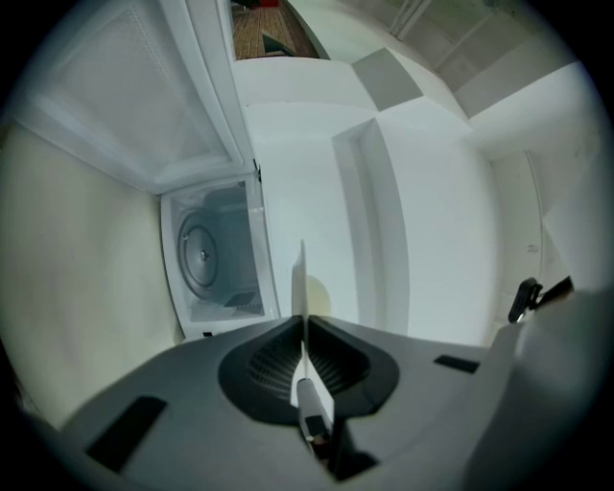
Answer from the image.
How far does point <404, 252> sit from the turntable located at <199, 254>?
Approximately 67.0 centimeters
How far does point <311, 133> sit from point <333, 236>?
Approximately 46.6 centimeters
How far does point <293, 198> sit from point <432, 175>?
Approximately 64.5 centimeters
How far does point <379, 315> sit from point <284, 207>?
Approximately 67.5 centimeters
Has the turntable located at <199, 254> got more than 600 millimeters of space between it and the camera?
No
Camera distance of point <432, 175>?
Approximately 49.9 centimeters
